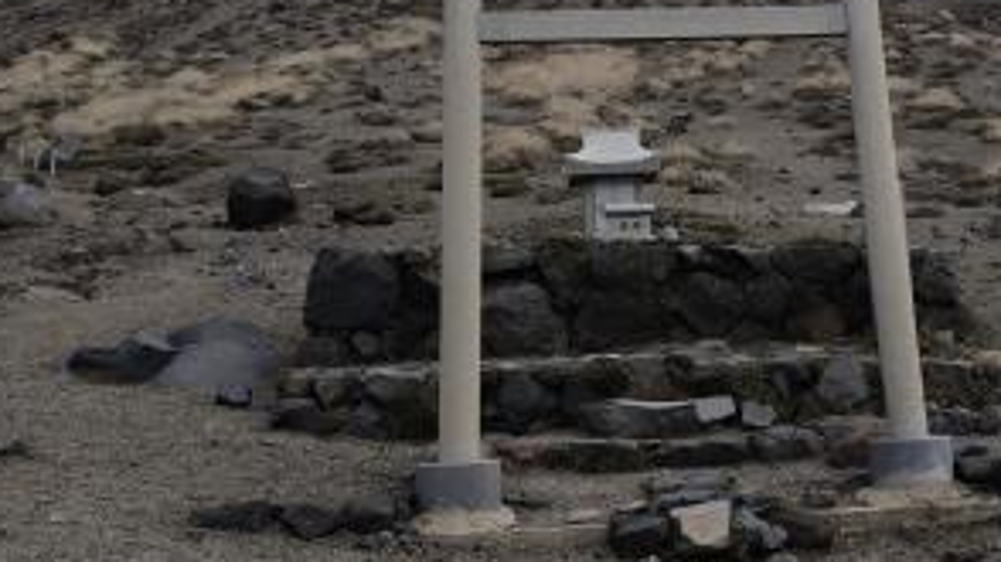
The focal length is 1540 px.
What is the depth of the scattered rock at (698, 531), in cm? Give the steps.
Edges: (671, 520), (732, 520)
Physical size ≈ 29.3 cm
Size in the image = 732 − 671 = 61 px
Distance = focal length × physical size ÷ size in the image = 1540 × 29.3 ÷ 61 = 739.7 cm
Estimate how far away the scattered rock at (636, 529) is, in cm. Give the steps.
Edges: (606, 533), (674, 533)
Physical size ≈ 33.2 cm
Size in the image = 674 − 606 = 68 px
Distance = focal length × physical size ÷ size in the image = 1540 × 33.2 ÷ 68 = 751.9 cm
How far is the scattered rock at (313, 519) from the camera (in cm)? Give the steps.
Edges: (278, 521), (342, 521)
Physical size ≈ 32.8 cm
Size in the image = 342 − 278 = 64 px
Distance = focal length × physical size ÷ size in the image = 1540 × 32.8 ÷ 64 = 789.2 cm
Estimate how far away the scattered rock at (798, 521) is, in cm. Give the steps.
Edges: (762, 512), (834, 537)
Physical size ≈ 37.7 cm
Size in the image = √((834 − 762)² + (537 − 512)²) = 76 px
Distance = focal length × physical size ÷ size in the image = 1540 × 37.7 ÷ 76 = 763.9 cm
